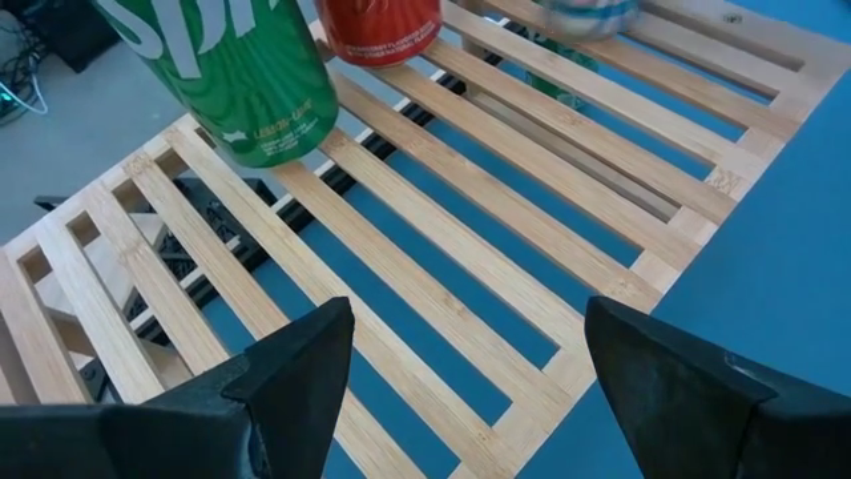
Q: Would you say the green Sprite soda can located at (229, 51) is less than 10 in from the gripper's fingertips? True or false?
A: true
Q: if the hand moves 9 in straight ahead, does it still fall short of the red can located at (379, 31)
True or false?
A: false
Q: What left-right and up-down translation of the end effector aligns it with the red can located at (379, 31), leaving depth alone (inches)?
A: left by 1.4 in and up by 3.2 in
